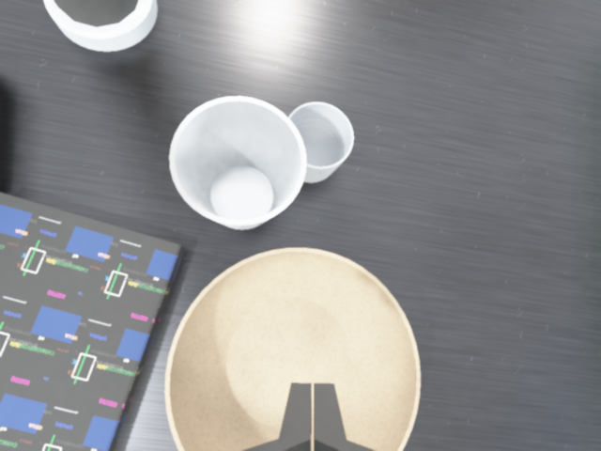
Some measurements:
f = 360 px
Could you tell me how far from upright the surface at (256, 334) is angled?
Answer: 90°
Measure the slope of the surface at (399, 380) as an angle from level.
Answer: 70°
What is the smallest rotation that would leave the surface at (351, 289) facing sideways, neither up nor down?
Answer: 37°
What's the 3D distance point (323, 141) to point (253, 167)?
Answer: 69 millimetres
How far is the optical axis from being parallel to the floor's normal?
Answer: 13°
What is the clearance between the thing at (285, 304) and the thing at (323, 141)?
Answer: 66 millimetres
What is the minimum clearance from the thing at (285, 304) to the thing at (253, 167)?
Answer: 21 millimetres
